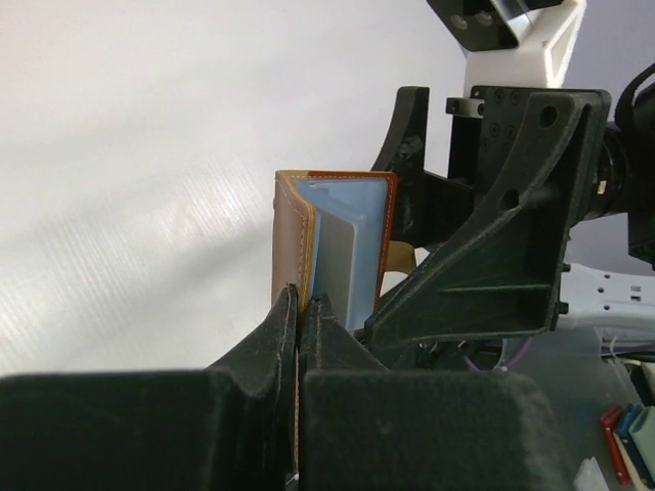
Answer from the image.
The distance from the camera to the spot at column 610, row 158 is 20.6 centimetres.
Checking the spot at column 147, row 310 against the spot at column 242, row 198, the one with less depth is the spot at column 147, row 310.
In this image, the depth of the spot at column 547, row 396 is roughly 61.9 centimetres.
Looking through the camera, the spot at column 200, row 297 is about 39.1 centimetres away.
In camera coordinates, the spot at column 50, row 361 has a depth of 32.3 centimetres.
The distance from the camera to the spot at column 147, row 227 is 37.9 centimetres.
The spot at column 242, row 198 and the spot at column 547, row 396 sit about 55.0 centimetres from each other.
